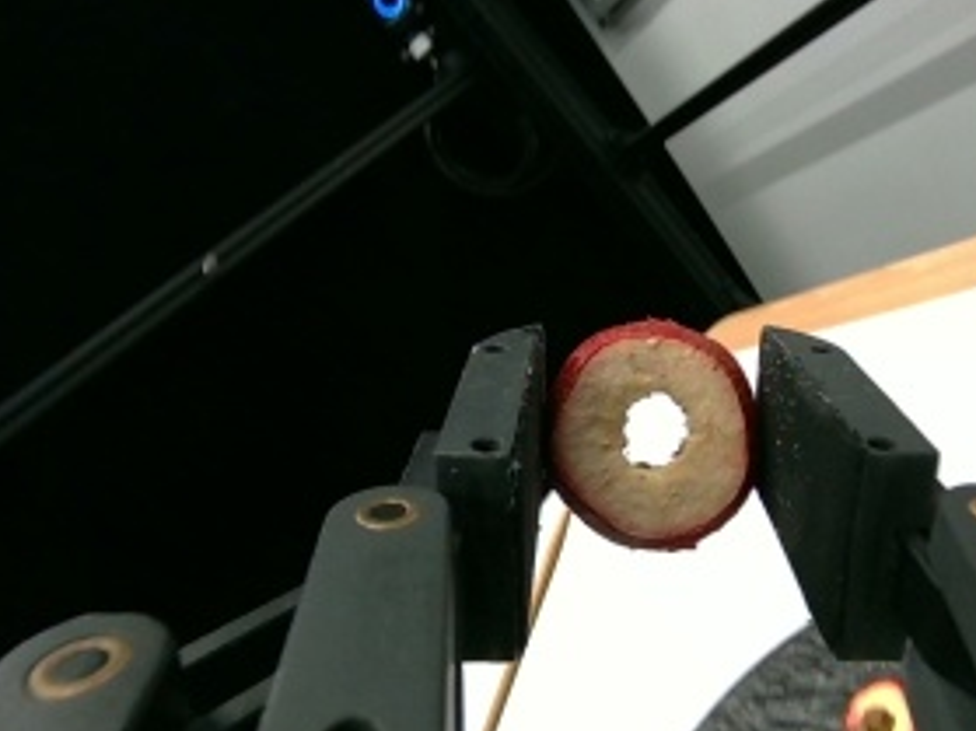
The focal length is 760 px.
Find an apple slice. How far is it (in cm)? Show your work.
Position in the image: (652, 501)
Edges: (652, 320), (652, 547)
Size in the image = 547 - 320 = 227 px
Physical size ≈ 3.2 cm
Depth = focal length · physical size / size in the image = 760 · 3.2 / 227 = 10.7 cm
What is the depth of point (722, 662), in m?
0.313
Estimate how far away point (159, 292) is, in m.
1.207
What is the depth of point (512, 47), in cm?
153.3
